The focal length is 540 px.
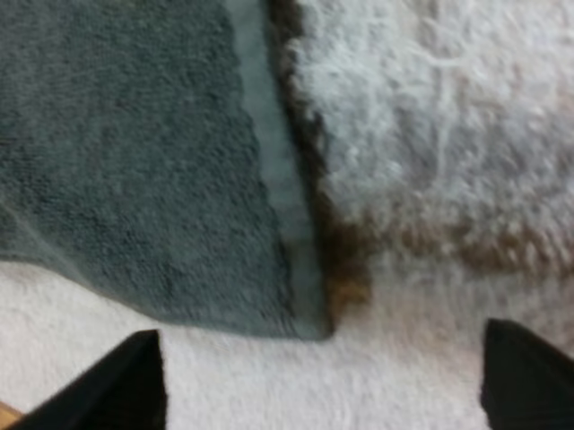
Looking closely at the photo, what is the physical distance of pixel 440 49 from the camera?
11.1 centimetres

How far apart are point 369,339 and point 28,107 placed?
13.6 cm

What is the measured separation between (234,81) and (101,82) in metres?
0.048

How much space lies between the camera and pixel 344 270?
145 millimetres

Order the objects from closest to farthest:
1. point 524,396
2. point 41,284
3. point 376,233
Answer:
point 524,396 < point 376,233 < point 41,284

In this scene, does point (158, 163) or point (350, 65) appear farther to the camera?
point (158, 163)

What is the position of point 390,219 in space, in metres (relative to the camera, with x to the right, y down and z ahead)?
(0.023, -0.001, 0.132)

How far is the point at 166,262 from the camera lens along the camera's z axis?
172 mm

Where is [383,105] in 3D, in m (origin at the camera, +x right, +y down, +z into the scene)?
(0.020, -0.027, 0.123)

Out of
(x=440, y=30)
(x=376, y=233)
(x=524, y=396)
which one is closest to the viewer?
(x=524, y=396)

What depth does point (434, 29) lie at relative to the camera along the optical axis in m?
0.110

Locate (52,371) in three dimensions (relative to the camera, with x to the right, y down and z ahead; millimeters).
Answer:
(-118, 72, 269)

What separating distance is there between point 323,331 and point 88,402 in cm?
8.6

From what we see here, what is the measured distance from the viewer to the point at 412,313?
138 mm

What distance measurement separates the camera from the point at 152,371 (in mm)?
96

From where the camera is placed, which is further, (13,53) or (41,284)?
(41,284)

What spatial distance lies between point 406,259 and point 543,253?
31mm

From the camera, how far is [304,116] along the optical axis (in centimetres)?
13.5

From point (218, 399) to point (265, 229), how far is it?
3.27 inches

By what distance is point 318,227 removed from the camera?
144 mm

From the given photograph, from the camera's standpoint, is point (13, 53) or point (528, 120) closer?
point (528, 120)

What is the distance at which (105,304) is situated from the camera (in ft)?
0.726
